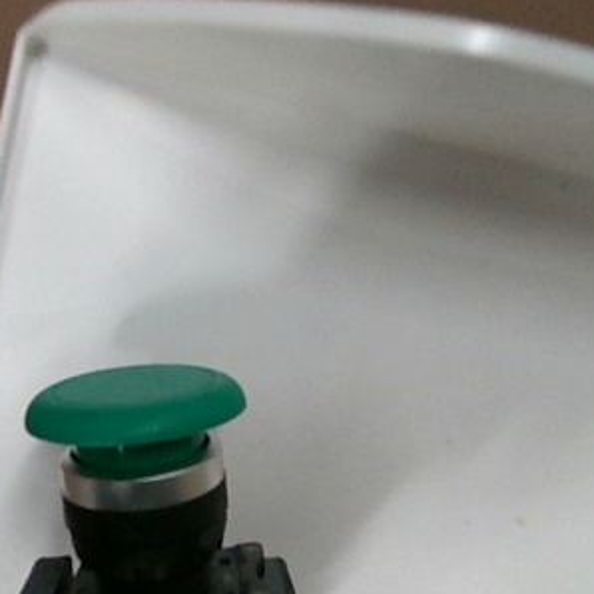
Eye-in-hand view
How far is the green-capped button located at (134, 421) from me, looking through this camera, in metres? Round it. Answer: 0.13 metres
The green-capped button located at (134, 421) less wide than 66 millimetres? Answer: Yes
